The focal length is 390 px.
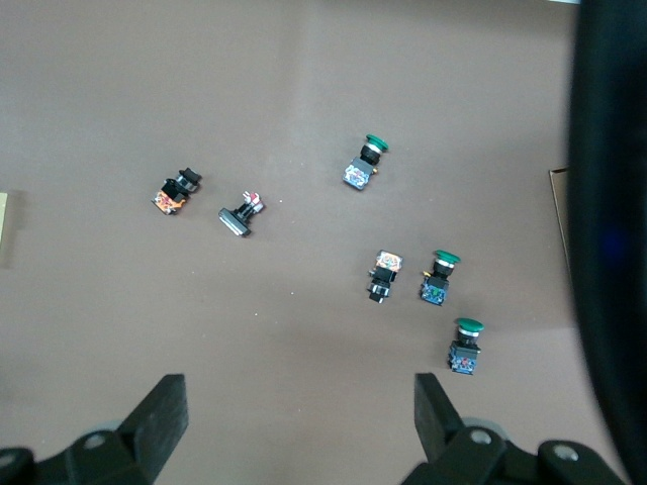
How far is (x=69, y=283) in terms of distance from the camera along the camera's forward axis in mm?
641

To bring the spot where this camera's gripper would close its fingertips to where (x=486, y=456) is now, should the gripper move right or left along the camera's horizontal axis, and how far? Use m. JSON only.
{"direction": "right", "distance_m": 0.051}

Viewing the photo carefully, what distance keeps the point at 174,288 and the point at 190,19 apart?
0.427 metres

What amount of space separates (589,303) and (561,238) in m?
0.411

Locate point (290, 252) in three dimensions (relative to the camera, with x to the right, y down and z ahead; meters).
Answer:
(-0.055, 0.013, 0.617)

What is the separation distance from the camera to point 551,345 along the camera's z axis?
60.2cm

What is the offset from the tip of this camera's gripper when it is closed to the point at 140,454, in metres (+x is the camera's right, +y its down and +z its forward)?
(-0.044, 0.003, -0.049)

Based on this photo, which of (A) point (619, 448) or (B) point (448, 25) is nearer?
(A) point (619, 448)

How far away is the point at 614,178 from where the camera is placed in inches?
8.73

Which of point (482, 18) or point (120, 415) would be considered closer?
point (482, 18)

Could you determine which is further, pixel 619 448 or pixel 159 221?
pixel 159 221

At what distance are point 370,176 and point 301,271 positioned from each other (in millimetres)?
181

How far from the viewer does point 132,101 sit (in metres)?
0.621

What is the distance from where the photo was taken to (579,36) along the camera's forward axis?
21.4 centimetres

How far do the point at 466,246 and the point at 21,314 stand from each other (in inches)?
28.96

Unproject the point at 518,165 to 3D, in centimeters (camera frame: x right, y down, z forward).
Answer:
(29.3, -12.0, 59.3)

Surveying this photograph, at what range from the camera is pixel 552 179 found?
0.588 m

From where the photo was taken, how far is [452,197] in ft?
1.969

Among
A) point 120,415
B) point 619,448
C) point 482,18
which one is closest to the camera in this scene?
point 619,448

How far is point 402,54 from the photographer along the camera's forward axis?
59.5 centimetres

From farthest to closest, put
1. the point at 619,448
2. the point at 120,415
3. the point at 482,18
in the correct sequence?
the point at 120,415, the point at 482,18, the point at 619,448

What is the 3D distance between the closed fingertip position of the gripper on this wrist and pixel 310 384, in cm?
49.0

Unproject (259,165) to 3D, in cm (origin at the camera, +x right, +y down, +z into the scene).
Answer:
(-10.4, -12.4, 61.4)

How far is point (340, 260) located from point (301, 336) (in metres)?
0.137

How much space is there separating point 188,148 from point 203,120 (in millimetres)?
49

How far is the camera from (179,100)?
617 millimetres

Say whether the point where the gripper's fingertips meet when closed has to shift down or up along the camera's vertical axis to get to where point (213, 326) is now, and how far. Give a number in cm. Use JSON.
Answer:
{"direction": "down", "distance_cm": 7.4}
